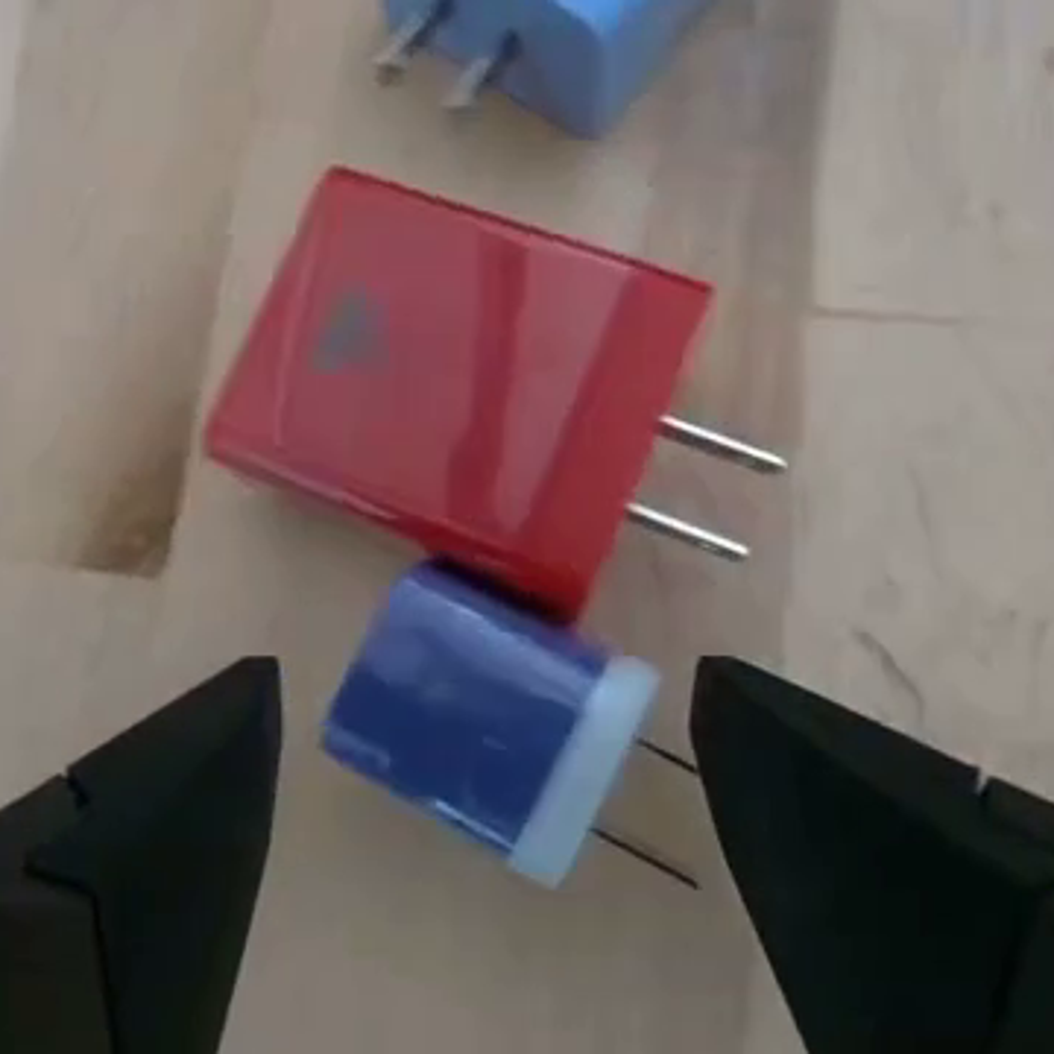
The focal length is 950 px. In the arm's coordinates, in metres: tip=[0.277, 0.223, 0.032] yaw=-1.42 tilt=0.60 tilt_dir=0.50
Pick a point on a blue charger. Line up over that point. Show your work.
Blue charger: pixel (472, 718)
Spot straight below the gripper: (491, 694)
Offset right in the picture ≈ -0.002 m
Offset up in the picture ≈ -0.003 m
Picture right, in the arm's axes = (cos(yaw), sin(yaw)) = (cos(-1.42), sin(-1.42)) = (0.150, -0.989)
Picture up, in the arm's axes = (-sin(yaw), cos(yaw)) = (0.989, 0.150)
Move = offset right · picture right + offset up · picture up = -0.002 · (0.150, -0.989) + (-0.003) · (0.989, 0.150) = (-0.003, 0.002) m
Goal = tip + move = (0.277, 0.223) + (-0.003, 0.002) = (0.274, 0.225) m
Length of the move = √((-0.003)² + 0.002²) = 0.004 m
Lined up before the move (within 0.02 m)? 0.004 < 0.02, so yes
